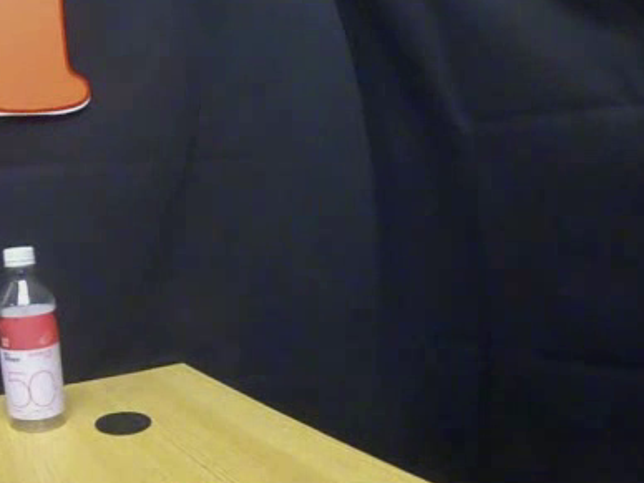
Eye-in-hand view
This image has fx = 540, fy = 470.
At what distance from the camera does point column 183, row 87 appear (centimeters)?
73.5

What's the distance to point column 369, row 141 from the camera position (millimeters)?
918

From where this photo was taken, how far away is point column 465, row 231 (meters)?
0.835

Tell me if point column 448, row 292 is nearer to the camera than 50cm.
Nope

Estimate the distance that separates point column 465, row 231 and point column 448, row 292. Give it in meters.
0.109

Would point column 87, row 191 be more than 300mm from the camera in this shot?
Yep

